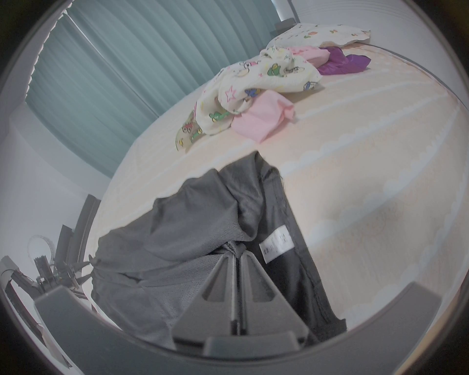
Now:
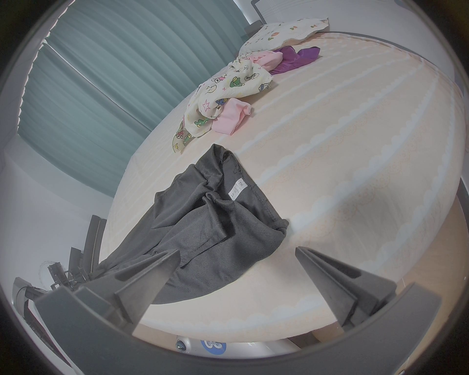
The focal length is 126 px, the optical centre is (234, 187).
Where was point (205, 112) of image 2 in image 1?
[227, 103]
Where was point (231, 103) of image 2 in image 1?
[267, 97]
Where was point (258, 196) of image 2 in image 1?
[308, 270]
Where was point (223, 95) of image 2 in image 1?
[258, 84]
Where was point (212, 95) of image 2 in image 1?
[242, 81]
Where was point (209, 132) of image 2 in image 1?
[226, 132]
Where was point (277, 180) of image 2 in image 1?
[336, 246]
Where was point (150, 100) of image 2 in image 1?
[163, 83]
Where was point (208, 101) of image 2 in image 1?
[234, 88]
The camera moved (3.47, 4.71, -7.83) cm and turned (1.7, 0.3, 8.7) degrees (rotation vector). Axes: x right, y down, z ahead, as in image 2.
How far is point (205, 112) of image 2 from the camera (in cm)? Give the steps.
In image 1: (227, 103)
Lens distortion: too large to triangulate
Depth by eye ≈ 27.0 cm
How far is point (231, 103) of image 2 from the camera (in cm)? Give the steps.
In image 1: (267, 97)
Lens distortion: too large to triangulate
Depth by eye ≈ 24.2 cm
